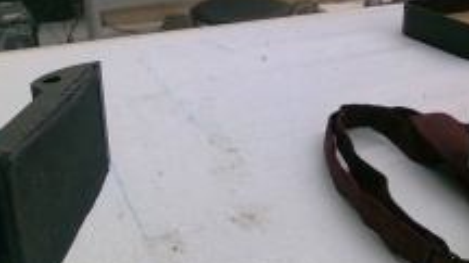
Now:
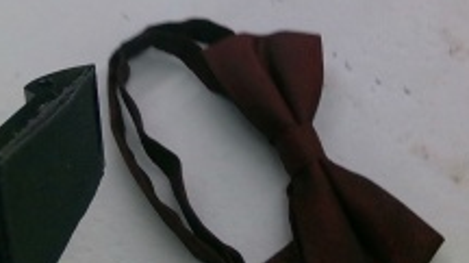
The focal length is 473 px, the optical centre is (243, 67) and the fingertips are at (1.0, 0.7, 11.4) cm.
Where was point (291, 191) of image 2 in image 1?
out of view
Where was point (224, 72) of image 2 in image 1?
[430, 131]
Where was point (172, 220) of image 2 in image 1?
[368, 207]
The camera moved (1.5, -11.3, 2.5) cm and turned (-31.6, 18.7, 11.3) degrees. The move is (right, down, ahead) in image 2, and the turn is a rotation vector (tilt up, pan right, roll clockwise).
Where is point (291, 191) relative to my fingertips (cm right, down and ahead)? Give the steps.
Same point in image 1: out of view, so can't triangulate
Estimated depth ~ 18.2 cm
Right of the camera = (x - centre x) * depth / focal length = (291 - 243) * 18.2 / 473 = 1.8 cm
Down from the camera = (y - centre y) * depth / focal length = (191 - 67) * 18.2 / 473 = 4.8 cm
Offset = (right, down, depth) - fingertips = (1.8, 4.8, 18.2) - (1.0, 0.7, 11.4) = (0.8, 4.1, 6.8) cm
Between the fingers? no
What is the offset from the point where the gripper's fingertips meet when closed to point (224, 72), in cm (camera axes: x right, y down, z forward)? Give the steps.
Same point in image 1: (430, 131)
Lens distortion: small
With the camera's turn undone = (430, 131) rotated by (31.6, -18.7, -11.3) degrees = (256, -163)
Disparity in y = -163 - 72 = -235 px
Pixels from centre = -163 - 67 = -230 px
Depth = (focal length * move down - pixels from centre * move ahead) / disparity = (473 * (-11.3) - (-230) * 2.5) / (-235) = (-5344.9 - (-575)) / (-235) = -4769.9 / (-235) = 20.3 cm
Right of the camera = (x - centre x) * depth / focal length = (224 - 243) * 20.3 / 473 = -0.8 cm
Down from the camera = (y - centre y) * depth / focal length = (72 - 67) * 20.3 / 473 = 0.2 cm
Offset = (right, down, depth) - fingertips = (-0.8, 0.2, 20.3) - (1.0, 0.7, 11.4) = (-1.8, -0.5, 8.9) cm
Between the fingers? no
